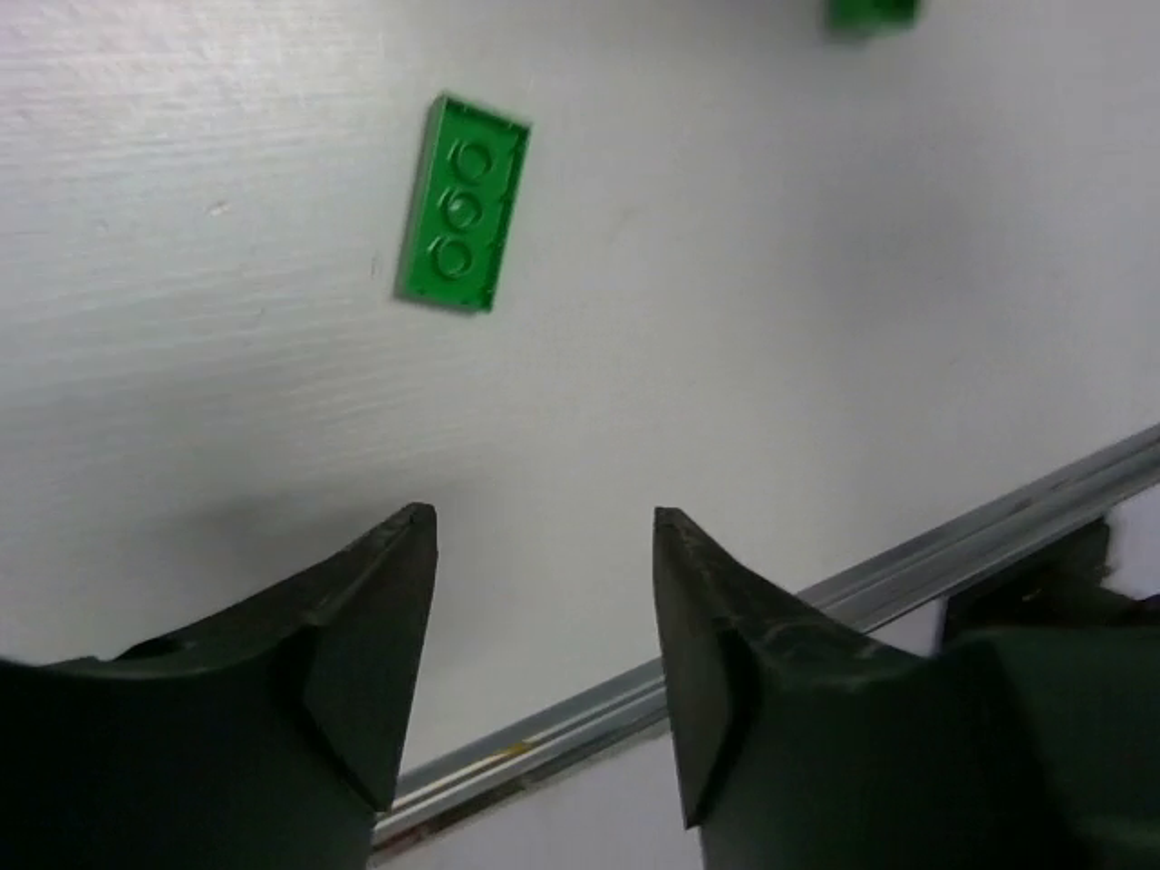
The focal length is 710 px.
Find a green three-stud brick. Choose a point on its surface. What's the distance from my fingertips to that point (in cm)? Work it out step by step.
Where the fingertips would meet: pixel (540, 522), depth: about 14.9 cm
Green three-stud brick: pixel (473, 158), depth: about 24.9 cm
Ahead = object depth - fingertip depth = 24.9 - 14.9 = 10.0 cm
Right of the fingertips: about -2.7 cm
Down from the fingertips: about -11.6 cm
Straight-line distance = sqrt(ahead^2 + right^2 + down^2) = sqrt(10.0^2 + (-2.7)^2 + (-11.6)^2) = 15.6 cm
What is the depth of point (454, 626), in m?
0.294
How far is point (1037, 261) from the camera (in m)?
0.442
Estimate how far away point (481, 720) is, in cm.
31.2
